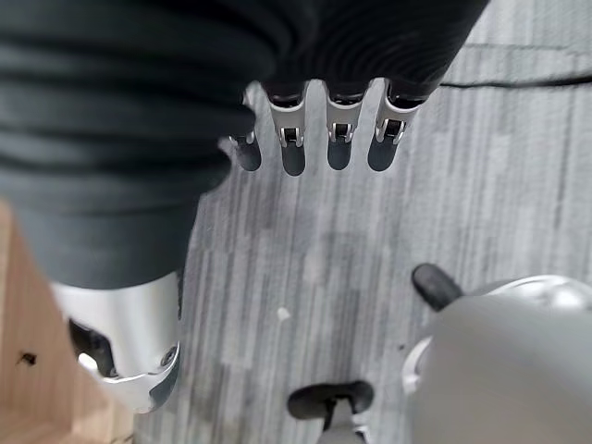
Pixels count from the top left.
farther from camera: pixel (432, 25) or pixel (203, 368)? pixel (203, 368)
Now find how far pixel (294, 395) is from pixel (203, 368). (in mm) 216
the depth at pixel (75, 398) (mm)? 661
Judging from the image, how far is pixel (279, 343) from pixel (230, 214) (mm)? 310
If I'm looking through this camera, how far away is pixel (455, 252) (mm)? 574
